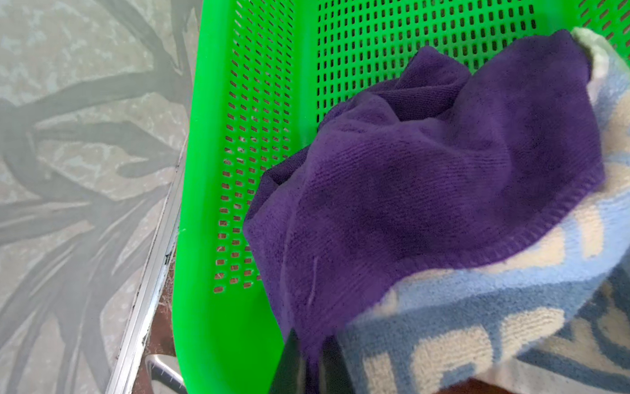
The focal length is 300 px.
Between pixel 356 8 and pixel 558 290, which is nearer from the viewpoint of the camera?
pixel 558 290

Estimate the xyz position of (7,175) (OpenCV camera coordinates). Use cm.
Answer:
(-24.5, -1.7, 24.0)

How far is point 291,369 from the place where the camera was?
78mm

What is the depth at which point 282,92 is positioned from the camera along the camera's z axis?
0.819 ft

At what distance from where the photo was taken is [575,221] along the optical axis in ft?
0.318

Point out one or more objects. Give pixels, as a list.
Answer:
- printed towel (585, 323)
- purple towel (420, 184)

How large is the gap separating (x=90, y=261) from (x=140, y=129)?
0.136m

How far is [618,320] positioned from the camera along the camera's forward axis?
141 millimetres

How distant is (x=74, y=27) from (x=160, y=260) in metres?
0.224

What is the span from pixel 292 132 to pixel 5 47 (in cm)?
22.1

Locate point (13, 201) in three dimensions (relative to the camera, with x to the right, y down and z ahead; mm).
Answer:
(-247, 3, 247)

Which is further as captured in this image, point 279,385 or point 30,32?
point 30,32

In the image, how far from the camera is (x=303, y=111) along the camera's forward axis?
264 millimetres

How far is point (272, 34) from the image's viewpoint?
0.794 feet

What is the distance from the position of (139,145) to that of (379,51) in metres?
0.268

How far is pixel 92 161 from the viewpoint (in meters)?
0.293

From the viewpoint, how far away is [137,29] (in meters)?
0.296

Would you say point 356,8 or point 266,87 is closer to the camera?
point 266,87
